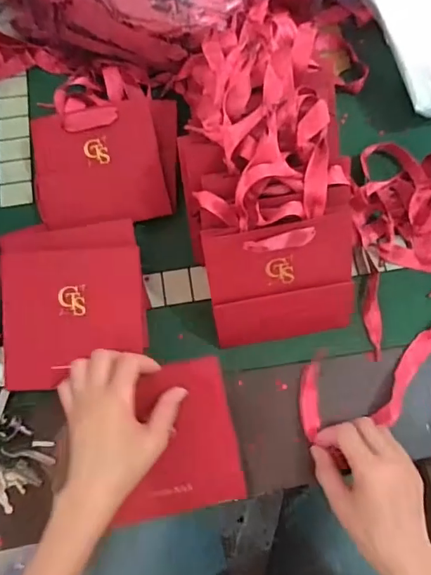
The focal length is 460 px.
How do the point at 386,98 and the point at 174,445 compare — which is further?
the point at 386,98

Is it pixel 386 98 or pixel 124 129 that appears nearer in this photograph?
pixel 124 129

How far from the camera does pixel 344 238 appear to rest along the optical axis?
1.400 feet

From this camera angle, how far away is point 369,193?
0.502 meters

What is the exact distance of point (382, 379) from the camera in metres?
0.470

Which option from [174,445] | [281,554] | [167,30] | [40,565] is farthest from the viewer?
[281,554]

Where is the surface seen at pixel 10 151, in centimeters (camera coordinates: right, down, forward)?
(-25.0, -16.6, 55.8)

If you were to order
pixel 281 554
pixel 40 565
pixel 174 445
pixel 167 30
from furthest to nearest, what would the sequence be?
pixel 281 554
pixel 167 30
pixel 174 445
pixel 40 565

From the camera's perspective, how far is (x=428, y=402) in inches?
18.17

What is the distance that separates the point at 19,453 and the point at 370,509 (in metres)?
0.335

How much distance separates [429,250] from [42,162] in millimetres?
445

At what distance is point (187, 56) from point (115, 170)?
0.157 m

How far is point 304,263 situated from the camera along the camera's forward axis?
0.437m

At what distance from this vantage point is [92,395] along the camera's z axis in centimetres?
40.1

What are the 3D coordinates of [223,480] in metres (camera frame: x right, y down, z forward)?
(0.008, 0.190, 0.450)

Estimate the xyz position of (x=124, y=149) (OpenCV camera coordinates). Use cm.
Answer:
(-10.3, -15.6, 51.7)

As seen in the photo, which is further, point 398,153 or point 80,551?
point 398,153

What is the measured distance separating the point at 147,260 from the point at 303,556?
38.7 centimetres

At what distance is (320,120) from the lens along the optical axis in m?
0.405

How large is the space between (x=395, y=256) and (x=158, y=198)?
10.65 inches

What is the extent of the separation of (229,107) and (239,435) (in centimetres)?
32.6

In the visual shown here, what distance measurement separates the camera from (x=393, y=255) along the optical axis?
50.5 cm

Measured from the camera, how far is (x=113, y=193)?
51.5cm
